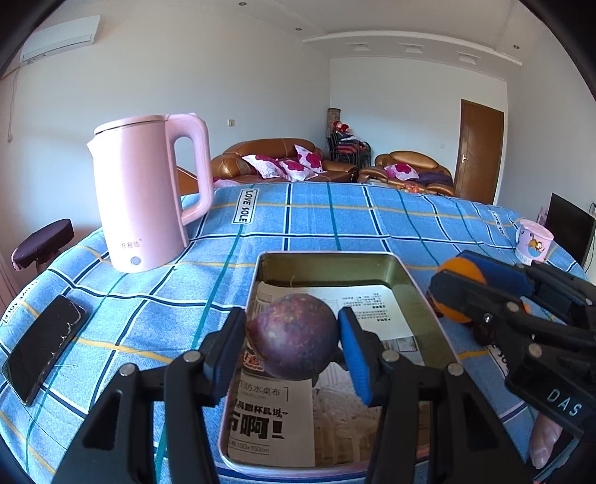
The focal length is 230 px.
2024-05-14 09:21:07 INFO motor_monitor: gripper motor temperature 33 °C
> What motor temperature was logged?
33 °C
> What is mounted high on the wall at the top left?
An air conditioner
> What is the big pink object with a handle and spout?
An electric kettle
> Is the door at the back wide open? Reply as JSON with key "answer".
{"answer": "no"}
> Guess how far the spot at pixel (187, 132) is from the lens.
~10.4 inches
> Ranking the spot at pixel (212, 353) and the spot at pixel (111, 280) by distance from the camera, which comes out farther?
the spot at pixel (111, 280)
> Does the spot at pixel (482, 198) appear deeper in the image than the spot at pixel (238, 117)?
yes
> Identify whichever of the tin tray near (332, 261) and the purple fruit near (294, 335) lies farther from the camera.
the tin tray
